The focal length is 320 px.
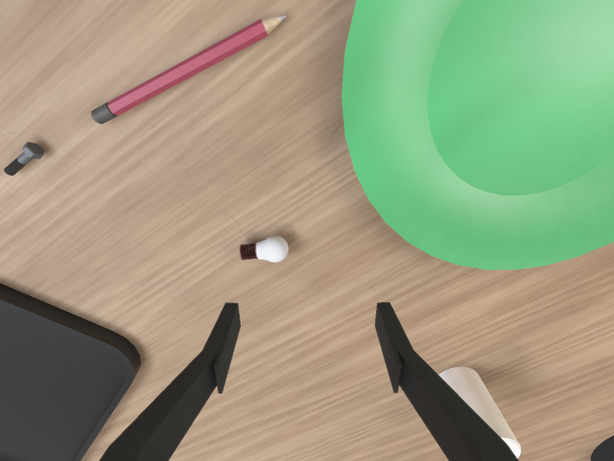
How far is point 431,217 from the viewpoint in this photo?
218mm

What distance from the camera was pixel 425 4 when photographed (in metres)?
0.166

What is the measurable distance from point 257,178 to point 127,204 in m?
0.093

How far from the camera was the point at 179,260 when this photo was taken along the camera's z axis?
0.798 ft

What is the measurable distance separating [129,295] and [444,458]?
38.7 cm

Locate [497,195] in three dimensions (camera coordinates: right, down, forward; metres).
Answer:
(0.132, -0.024, 0.221)

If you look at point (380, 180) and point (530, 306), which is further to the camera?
point (530, 306)

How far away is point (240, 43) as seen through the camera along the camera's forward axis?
174 millimetres

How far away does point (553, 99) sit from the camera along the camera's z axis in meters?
0.194

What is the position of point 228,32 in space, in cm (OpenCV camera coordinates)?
(-4.4, -11.0, 17.8)

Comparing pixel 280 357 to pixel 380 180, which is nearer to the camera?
pixel 380 180

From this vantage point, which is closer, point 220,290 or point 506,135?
point 506,135

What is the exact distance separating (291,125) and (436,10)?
9.8 centimetres

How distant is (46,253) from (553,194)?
0.367 meters

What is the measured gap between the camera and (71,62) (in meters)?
0.183

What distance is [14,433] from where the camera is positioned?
0.327m

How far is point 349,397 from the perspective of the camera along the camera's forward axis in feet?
1.045
